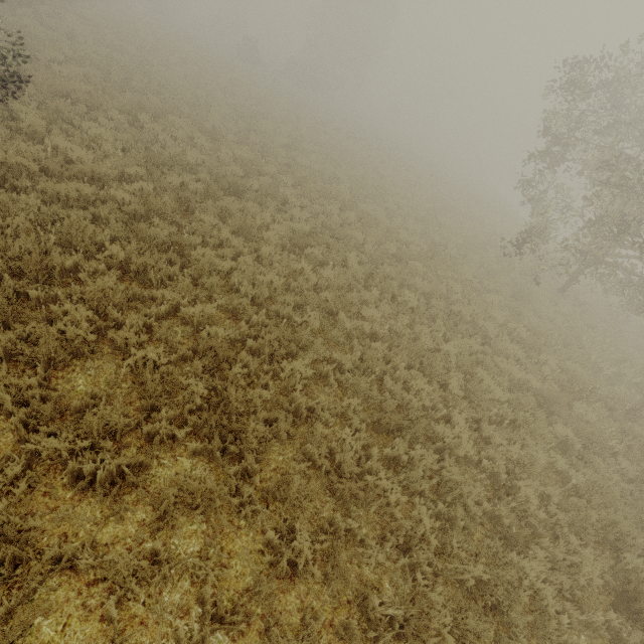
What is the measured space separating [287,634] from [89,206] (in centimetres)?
821

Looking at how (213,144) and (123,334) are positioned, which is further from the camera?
(213,144)

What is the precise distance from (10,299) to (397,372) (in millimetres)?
6842

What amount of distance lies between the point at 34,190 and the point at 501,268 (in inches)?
678

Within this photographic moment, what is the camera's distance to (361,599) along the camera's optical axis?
11.7ft

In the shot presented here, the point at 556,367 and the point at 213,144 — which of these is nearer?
the point at 556,367

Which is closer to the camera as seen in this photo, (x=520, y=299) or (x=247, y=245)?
(x=247, y=245)

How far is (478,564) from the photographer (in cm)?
425

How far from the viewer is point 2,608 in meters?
2.69

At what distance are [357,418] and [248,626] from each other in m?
3.05

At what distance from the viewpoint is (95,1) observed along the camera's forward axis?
27797 millimetres

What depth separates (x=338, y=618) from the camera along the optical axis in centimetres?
369

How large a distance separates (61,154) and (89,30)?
18.0m

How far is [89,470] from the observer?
356 centimetres

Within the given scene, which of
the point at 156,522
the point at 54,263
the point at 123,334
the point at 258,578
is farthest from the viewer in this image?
the point at 54,263

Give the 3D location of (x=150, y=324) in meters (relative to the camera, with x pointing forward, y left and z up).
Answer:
(5.50, 2.93, -0.04)

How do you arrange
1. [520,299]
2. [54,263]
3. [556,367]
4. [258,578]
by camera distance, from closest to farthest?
[258,578] < [54,263] < [556,367] < [520,299]

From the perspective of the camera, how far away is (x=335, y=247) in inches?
385

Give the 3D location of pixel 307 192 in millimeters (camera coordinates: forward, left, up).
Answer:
(12594, 571, 5057)

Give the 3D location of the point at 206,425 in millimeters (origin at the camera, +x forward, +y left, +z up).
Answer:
(4746, 1698, -1520)

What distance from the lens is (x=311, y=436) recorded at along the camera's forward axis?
4918 millimetres
